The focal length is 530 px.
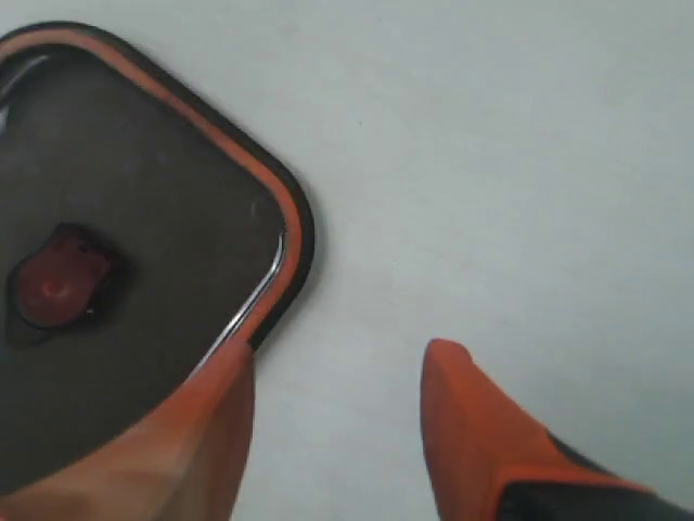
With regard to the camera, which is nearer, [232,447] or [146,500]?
[146,500]

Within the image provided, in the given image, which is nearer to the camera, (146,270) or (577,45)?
(146,270)

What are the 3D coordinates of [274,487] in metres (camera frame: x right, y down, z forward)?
(-0.029, 0.104, 0.223)

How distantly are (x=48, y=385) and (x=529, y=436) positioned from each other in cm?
19.7

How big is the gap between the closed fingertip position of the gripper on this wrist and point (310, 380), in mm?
108

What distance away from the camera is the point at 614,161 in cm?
23.7

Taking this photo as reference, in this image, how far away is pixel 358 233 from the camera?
22.6 centimetres

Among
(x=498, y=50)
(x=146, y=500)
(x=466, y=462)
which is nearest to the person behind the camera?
(x=146, y=500)

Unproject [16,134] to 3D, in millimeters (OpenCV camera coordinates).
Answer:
(-129, -40, 212)

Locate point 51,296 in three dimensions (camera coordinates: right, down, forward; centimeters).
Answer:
(-11.1, 2.3, 20.4)

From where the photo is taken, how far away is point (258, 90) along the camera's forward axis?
22.3cm

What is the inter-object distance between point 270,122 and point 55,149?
8.5cm

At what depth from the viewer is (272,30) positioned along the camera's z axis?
8.80 inches

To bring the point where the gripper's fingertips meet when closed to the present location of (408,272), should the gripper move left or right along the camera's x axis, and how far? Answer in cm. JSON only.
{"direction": "right", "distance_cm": 2.7}

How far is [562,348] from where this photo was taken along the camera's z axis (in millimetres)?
234

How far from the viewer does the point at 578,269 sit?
0.23m

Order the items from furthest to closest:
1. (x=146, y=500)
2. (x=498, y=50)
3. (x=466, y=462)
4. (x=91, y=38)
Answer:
(x=498, y=50) > (x=91, y=38) > (x=466, y=462) > (x=146, y=500)

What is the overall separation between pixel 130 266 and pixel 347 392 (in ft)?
0.34

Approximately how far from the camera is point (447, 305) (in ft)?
0.75

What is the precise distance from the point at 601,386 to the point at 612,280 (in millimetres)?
47

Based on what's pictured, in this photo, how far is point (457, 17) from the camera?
9.10 inches

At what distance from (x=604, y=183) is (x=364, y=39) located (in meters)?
0.12

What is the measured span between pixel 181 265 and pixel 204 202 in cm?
2.7

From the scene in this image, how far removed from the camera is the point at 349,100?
22.6 centimetres

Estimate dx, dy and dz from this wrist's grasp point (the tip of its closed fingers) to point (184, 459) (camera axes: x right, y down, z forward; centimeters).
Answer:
(-2.1, -0.2, -4.9)

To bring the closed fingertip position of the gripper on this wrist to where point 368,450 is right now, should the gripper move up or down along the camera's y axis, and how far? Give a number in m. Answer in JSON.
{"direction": "down", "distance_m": 0.058}

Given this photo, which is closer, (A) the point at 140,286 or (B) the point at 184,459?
(B) the point at 184,459
